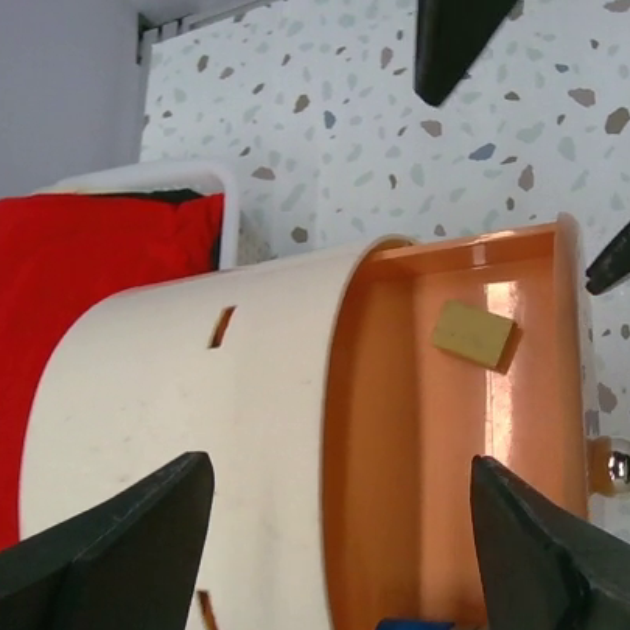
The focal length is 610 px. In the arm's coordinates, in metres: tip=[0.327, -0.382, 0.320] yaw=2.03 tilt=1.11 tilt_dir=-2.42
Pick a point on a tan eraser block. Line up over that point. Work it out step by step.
Tan eraser block: at (472, 333)
Going straight down, the gripper lands at: (560, 483)
Gap right in the image ≈ -0.001 m
Gap up in the image ≈ 0.061 m
Image right, in the arm's axes = (cos(yaw), sin(yaw)) = (cos(2.03), sin(2.03)) = (-0.443, 0.896)
Image up, in the arm's axes = (-sin(yaw), cos(yaw)) = (-0.896, -0.443)
Move = gap right · image right + gap up · image up = -0.001 · (-0.443, 0.896) + 0.061 · (-0.896, -0.443) = (-0.054, -0.028) m
New position = tip + move = (0.327, -0.382) + (-0.054, -0.028) = (0.273, -0.410) m
Distance to move = √((-0.054)² + (-0.028)²) = 0.061 m
Lined up already (within 0.02 m)? 0.061 ≥ 0.02, so no
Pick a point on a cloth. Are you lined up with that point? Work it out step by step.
Cloth: at (49, 255)
Going straight down, the gripper lands at: (560, 483)
Gap right in the image ≈ -0.362 m
Gap up in the image ≈ 0.179 m
Image right, in the arm's axes = (cos(yaw), sin(yaw)) = (cos(2.03), sin(2.03)) = (-0.443, 0.896)
Image up, in the arm's axes = (-sin(yaw), cos(yaw)) = (-0.896, -0.443)
Move = gap right · image right + gap up · image up = -0.362 · (-0.443, 0.896) + 0.179 · (-0.896, -0.443) = (0.000, -0.404) m
New position = tip + move = (0.327, -0.382) + (0.000, -0.404) = (0.327, -0.786) m
Distance to move = √(0.000² + (-0.404)²) = 0.404 m
Lined up (within 0.02 m)? 0.404 ≥ 0.02, so no
